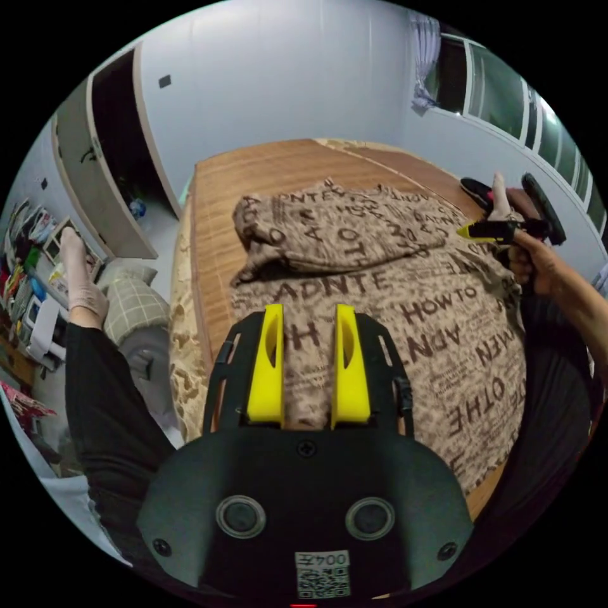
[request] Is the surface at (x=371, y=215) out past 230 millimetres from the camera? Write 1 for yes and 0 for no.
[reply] 1
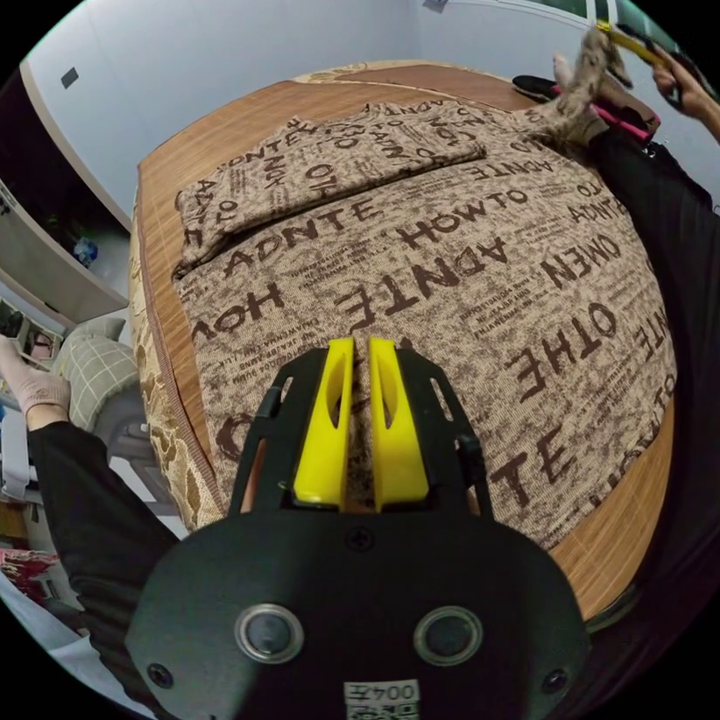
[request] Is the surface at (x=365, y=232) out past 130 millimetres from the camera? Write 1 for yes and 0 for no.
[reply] 1
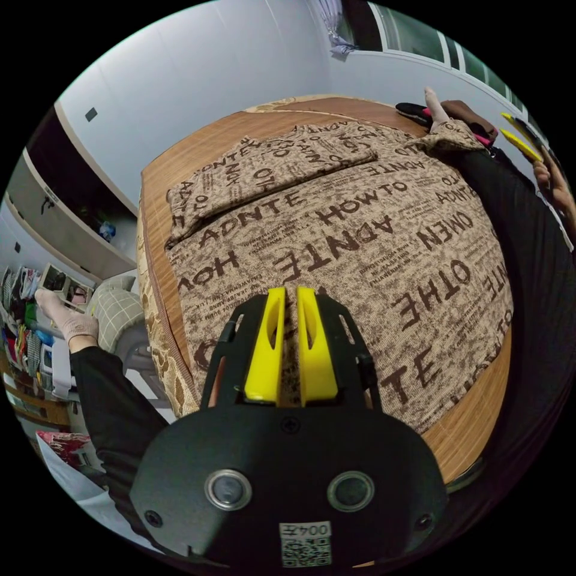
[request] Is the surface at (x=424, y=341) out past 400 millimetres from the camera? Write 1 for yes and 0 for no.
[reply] 0
